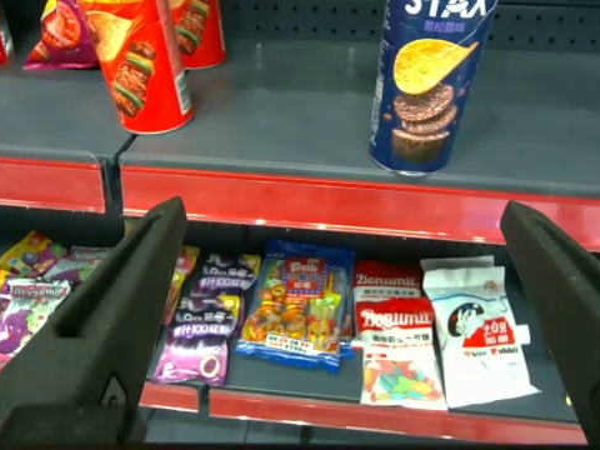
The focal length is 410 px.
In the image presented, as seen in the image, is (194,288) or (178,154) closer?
(178,154)

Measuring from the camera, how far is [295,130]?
14.30 inches

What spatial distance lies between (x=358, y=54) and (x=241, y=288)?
1.375ft

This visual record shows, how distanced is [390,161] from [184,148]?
168 millimetres

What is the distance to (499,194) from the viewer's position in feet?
0.980

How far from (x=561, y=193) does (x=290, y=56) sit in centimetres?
33.4

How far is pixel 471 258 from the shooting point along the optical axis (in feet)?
2.328

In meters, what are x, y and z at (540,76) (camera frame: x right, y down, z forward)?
(0.271, -0.166, 0.451)

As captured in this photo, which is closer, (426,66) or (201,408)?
(426,66)

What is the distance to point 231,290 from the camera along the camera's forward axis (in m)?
0.712

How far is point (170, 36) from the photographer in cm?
33.2

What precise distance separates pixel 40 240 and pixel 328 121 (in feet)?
2.291

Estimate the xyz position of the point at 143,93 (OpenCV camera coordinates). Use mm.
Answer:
(-126, -107, 341)

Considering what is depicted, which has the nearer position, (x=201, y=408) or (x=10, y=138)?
(x=10, y=138)

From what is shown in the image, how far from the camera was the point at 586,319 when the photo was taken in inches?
3.26

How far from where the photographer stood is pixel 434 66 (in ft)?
0.839

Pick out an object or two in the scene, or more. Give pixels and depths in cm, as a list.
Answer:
- blue can [429,75]: 26.0 cm

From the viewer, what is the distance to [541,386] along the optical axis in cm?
59.9
